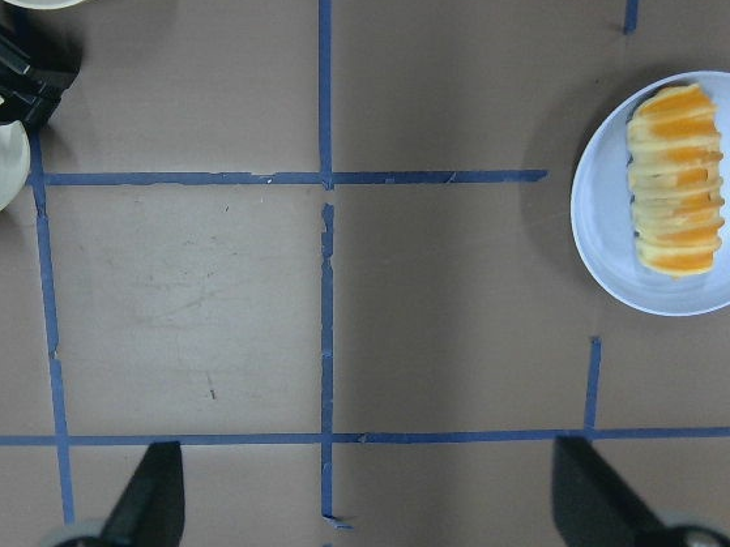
How far are the fingers' ends from the bread at pixel (678, 197)?
(a) 88.2cm
(b) 19.8cm
(c) 41.8cm
(d) 186.3cm
Answer:
(c) 41.8cm
